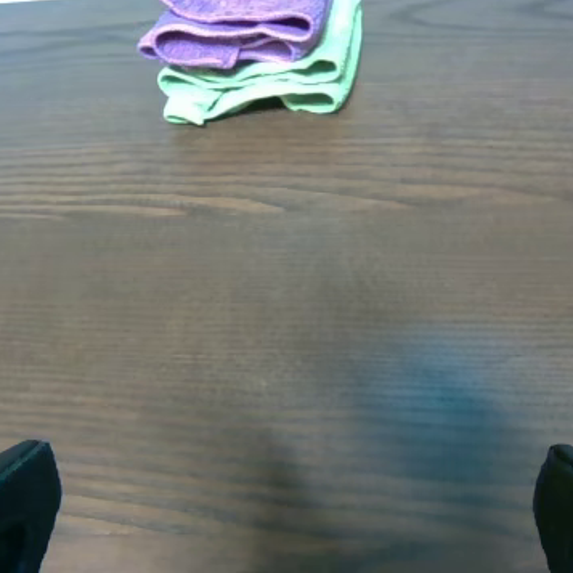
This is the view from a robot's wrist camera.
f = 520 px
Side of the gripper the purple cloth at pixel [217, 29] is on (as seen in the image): left
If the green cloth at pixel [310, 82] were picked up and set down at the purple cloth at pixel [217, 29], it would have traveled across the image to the left.
